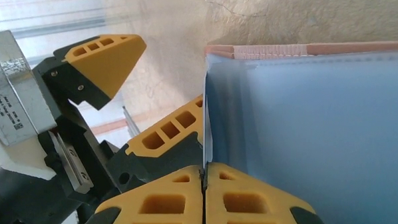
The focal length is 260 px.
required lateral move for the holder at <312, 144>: Right.
